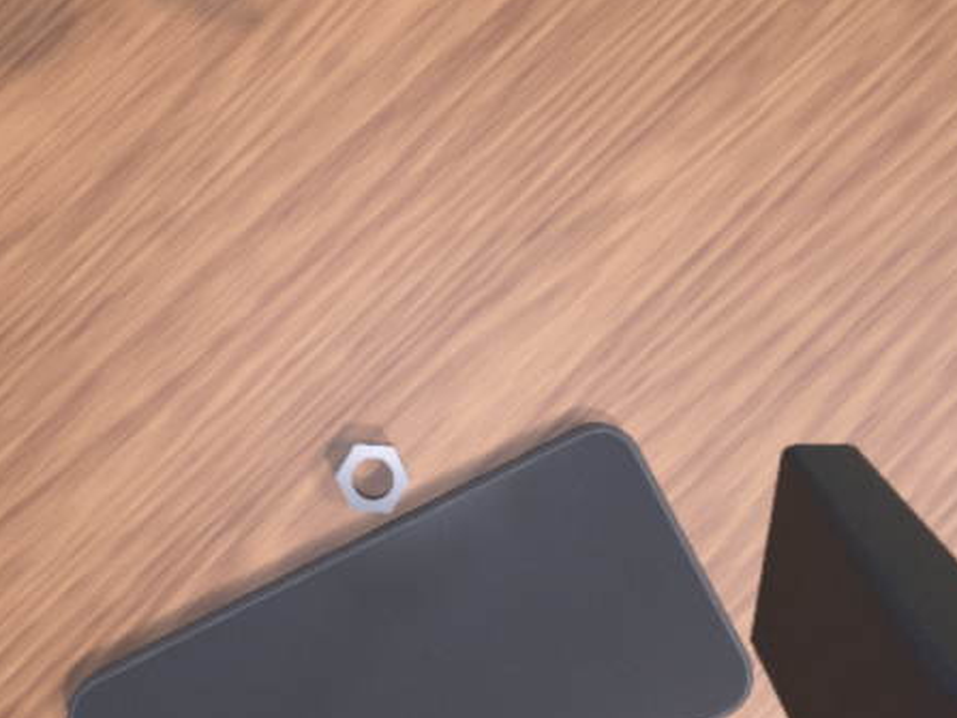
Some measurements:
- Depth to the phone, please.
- Close to 10.9 inches.
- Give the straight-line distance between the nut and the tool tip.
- Roughly 7.1 inches.
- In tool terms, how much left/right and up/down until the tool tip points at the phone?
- Just 1.6 inches right and 4.9 inches down.
